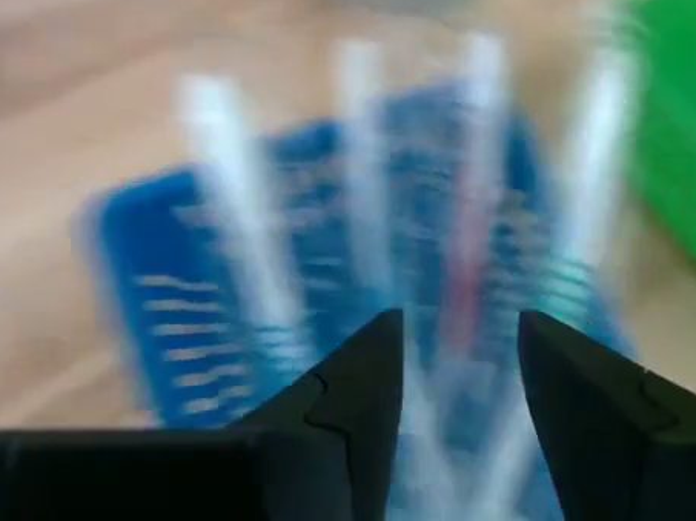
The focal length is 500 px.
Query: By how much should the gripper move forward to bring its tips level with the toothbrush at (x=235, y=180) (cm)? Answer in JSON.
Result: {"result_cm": 7.6}
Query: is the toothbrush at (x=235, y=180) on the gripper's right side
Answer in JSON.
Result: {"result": false}
